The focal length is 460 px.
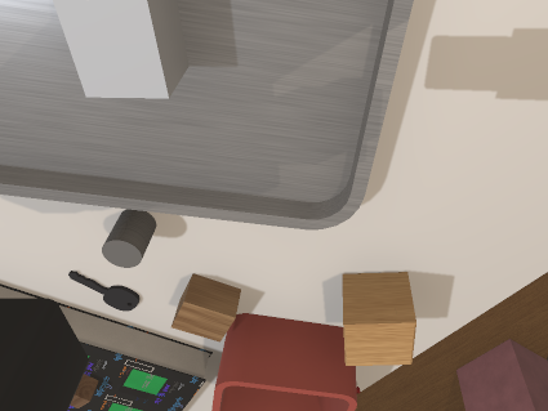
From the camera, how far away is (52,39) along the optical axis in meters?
0.23

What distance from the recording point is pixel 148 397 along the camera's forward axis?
1.276 feet

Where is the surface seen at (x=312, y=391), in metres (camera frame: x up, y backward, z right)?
(-0.126, -0.308, 0.027)

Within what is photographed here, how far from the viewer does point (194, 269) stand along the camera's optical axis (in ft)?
1.07

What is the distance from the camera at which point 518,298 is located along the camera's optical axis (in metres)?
1.44

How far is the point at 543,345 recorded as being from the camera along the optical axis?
5.192ft

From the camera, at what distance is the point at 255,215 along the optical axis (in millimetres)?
265

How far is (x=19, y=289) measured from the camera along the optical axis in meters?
0.35

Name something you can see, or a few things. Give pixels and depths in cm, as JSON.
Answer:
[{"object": "key", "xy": [111, 294], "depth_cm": 34.5}, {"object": "tray", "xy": [243, 98], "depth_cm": 23.8}, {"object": "cap", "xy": [129, 238], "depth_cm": 27.5}, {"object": "bin", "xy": [283, 369], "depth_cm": 31.8}, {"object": "cube", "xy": [378, 318], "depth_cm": 28.0}]

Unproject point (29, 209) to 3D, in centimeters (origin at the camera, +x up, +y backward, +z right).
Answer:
(-0.3, -30.5, -14.9)

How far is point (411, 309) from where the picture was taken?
0.28 m
